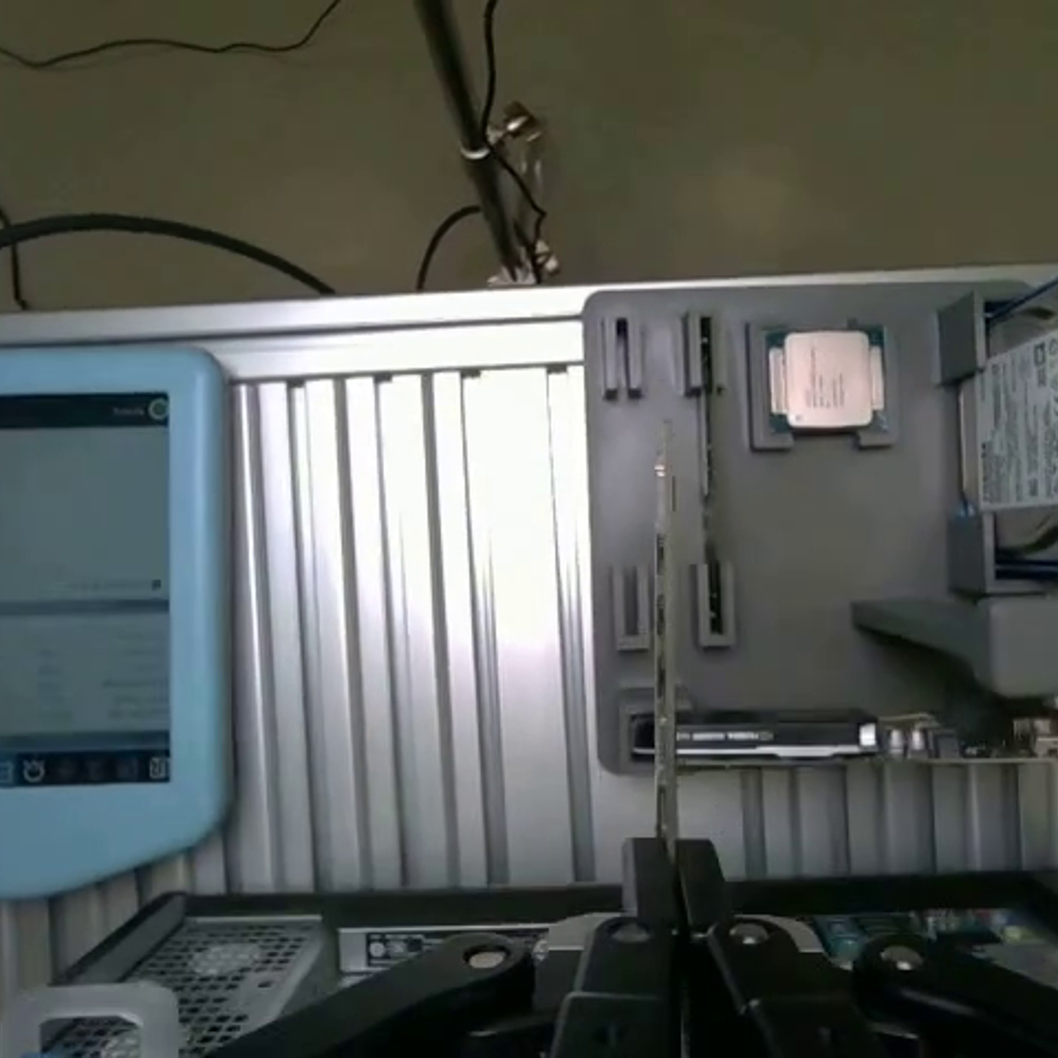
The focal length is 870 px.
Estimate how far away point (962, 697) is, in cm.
39.3
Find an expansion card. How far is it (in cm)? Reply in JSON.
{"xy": [869, 739], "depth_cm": 31.7}
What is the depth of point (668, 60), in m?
1.262
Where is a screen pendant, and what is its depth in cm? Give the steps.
Location: (42, 587)
Opposite edges: (65, 349), (65, 889)
Span in pixels = 889 - 349 = 540 px
Actual span ≈ 22.4 cm
Depth = focal length × actual span / span in pixels = 870 × 22.4 / 540 = 36.1 cm
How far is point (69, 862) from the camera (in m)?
0.352
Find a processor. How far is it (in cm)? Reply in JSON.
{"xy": [823, 378], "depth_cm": 38.0}
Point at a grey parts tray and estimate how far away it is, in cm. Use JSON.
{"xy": [799, 549], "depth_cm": 39.3}
